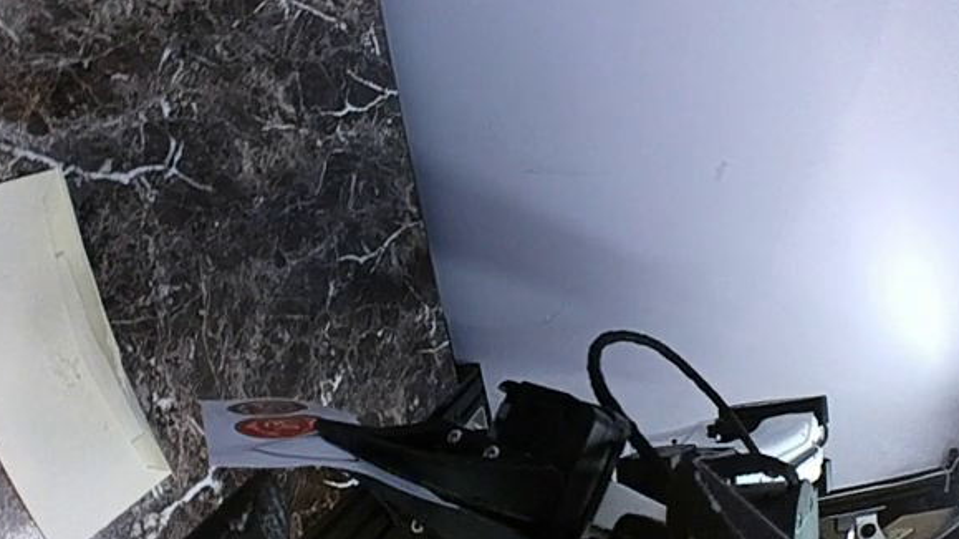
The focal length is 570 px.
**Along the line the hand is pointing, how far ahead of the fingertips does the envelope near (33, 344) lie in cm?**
13.8 centimetres.

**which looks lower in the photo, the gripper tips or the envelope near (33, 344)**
The gripper tips.

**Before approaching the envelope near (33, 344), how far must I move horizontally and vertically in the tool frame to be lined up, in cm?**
25.7 centimetres to the left / 9.6 centimetres down.

